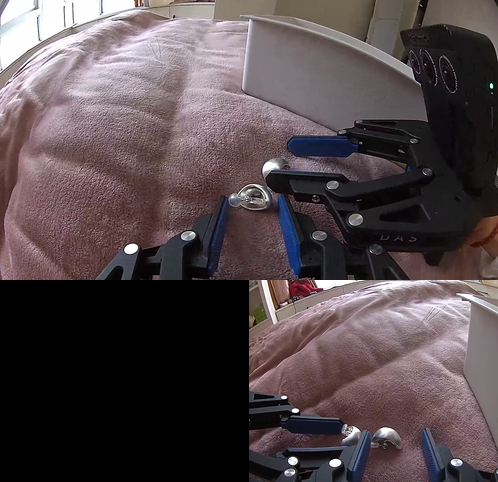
**What's the camera's distance to the spot at pixel (487, 376)?**
0.106 meters

**How far from the camera would you say the spot at pixel (408, 354) is?**
0.208 meters

**Along the viewing direction, how far away is the spot at pixel (414, 383)?**
0.160 meters

**Find the distance between the spot at pixel (408, 469) and the camera.**
0.099 meters

**Determine whether the spot at pixel (272, 375) is positioned at a distance of less than 0.094 meters from the camera. Answer yes or no.**
No

**How much distance lies between the spot at pixel (272, 375) and the spot at pixel (487, 376), point to point?**
0.294 meters

**Less than 0.1 meters from the camera: is that where the spot at pixel (440, 342) is? Answer yes or no.**
No

**Say whether the spot at pixel (485, 290) is located less than 0.5 meters from the camera that shot this. Answer yes or no.**
No

